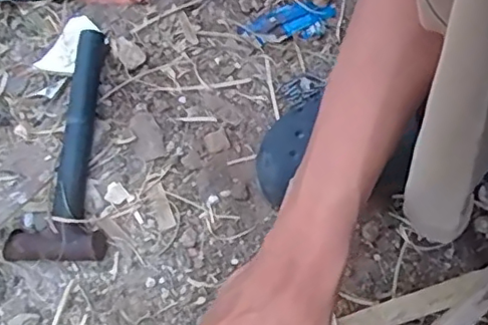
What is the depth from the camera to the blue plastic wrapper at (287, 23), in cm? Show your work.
Edge pixels: (241, 26), (334, 16)
Actual size parallel to the image plane ≈ 10.8 cm
Size in pixels = √((334 - 241)² + (26 - 16)²) = 94 px
Focal length ≈ 590 px
Depth = focal length · actual size / size in pixels = 590 · 10.8 / 94 = 67.8 cm
